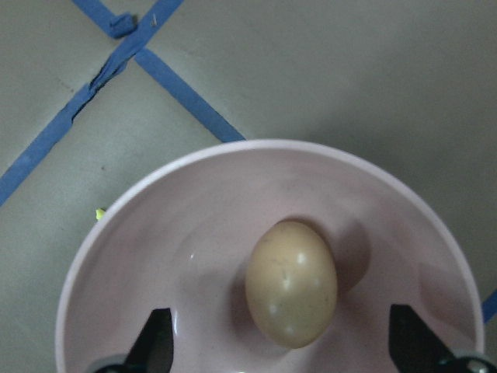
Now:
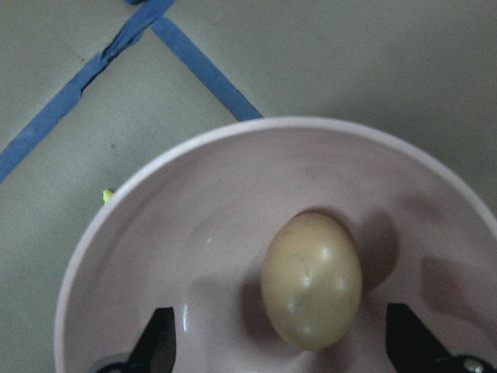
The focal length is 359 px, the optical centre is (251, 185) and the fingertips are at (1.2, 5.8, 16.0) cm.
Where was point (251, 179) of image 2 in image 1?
[233, 193]
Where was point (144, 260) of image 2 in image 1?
[136, 272]
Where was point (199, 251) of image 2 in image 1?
[188, 261]
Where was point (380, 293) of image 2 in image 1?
[356, 292]
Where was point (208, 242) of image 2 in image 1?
[195, 252]
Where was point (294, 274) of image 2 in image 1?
[274, 278]
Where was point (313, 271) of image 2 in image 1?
[291, 274]
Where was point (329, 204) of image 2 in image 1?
[305, 213]
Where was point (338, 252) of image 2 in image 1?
[313, 256]
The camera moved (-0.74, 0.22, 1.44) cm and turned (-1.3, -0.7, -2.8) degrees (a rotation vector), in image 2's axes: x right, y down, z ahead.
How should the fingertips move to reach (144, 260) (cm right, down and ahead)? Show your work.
Same point in image 1: (136, 272)
Lens distortion: small
Without the rotation = (136, 272) rotated by (1.3, 0.7, 2.8) degrees = (138, 258)
Shift in x = 138 - 144 = -6 px, too small to triangulate
Depth ≈ 14.9 cm
Right of the camera = (x - centre x) × depth / focal length = (144 - 251) × 14.9 / 359 = -4.4 cm
Down from the camera = (y - centre y) × depth / focal length = (260 - 185) × 14.9 / 359 = 3.1 cm
Offset = (right, down, depth) - fingertips = (-4.4, 3.1, 14.9) - (1.2, 5.8, 16.0) = (-5.6, -2.7, -1.1) cm
If I closed now, would that point be between the fingertips? no
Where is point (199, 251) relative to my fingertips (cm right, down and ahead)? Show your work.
Same point in image 1: (188, 261)
Lens distortion: small
Without the rotation = (188, 261) rotated by (1.3, 0.7, 2.8) degrees = (189, 249)
Shift in x = 189 - 199 = -10 px
Pixels from centre = 189 - 251 = -62 px
Depth = (focal length × move right - pixels from centre × move ahead) / shift = (359 × (-0.74) - (-62) × 1.44) / (-10) = (-265.66 - (-89.28)) / (-10) = -176.38 / (-10) = 17.6 cm
Right of the camera = (x - centre x) × depth / focal length = (199 - 251) × 17.6 / 359 = -2.5 cm
Down from the camera = (y - centre y) × depth / focal length = (251 - 185) × 17.6 / 359 = 3.2 cm
Offset = (right, down, depth) - fingertips = (-2.5, 3.2, 17.6) - (1.2, 5.8, 16.0) = (-3.7, -2.6, 1.6) cm
If I closed now, would that point be between the fingertips? no
